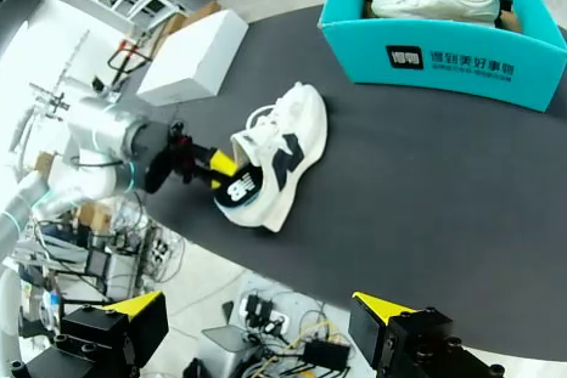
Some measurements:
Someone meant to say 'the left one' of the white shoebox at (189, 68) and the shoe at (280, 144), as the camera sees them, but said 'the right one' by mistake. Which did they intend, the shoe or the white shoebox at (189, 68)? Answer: the white shoebox
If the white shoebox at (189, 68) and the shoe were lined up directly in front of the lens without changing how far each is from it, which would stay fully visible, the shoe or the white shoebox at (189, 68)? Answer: the shoe
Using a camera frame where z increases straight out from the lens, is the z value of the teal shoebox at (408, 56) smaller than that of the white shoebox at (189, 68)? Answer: yes
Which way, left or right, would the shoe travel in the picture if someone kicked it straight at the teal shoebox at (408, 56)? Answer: right
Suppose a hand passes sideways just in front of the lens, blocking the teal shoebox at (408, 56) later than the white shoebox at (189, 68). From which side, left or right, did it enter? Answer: left
